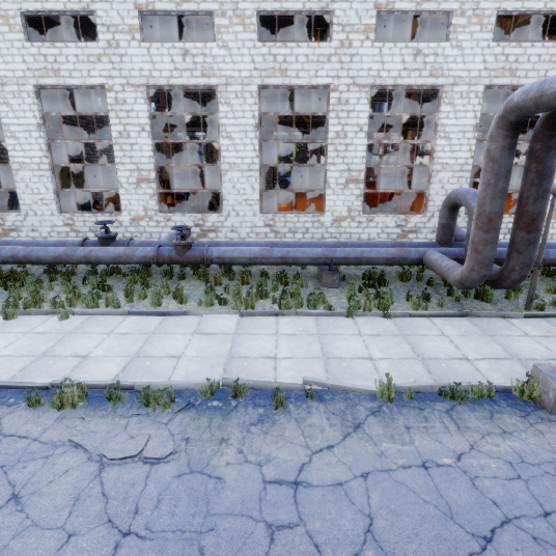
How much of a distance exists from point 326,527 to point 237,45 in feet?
48.5

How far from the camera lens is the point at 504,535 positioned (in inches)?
147

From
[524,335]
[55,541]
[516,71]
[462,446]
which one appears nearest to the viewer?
[55,541]

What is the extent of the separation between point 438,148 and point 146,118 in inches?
478

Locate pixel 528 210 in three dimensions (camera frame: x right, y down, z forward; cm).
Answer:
(564, -154, 738)

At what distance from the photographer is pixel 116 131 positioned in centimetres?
1358

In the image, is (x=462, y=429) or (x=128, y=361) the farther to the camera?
(x=128, y=361)

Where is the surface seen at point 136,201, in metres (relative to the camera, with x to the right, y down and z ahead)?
(-6.23, -3.38, 14.51)

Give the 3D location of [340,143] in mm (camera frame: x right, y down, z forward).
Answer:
(2618, -5622, 13592)

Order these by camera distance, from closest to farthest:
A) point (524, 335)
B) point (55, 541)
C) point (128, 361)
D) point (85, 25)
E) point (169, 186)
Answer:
point (55, 541) → point (128, 361) → point (524, 335) → point (85, 25) → point (169, 186)

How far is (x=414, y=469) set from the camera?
452 cm

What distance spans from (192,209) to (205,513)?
645 inches

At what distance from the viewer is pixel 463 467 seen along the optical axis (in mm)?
4545

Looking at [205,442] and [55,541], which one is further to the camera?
[205,442]

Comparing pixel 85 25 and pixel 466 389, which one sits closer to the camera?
pixel 466 389

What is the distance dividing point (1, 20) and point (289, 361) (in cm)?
1673

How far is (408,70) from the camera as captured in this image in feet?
41.6

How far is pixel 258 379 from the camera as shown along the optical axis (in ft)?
20.9

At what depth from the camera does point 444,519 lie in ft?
12.8

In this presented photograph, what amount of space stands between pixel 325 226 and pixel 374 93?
21272 mm

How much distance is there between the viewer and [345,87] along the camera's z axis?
1290 centimetres

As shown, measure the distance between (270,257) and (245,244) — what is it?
1.45 metres

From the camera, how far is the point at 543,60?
41.0 ft
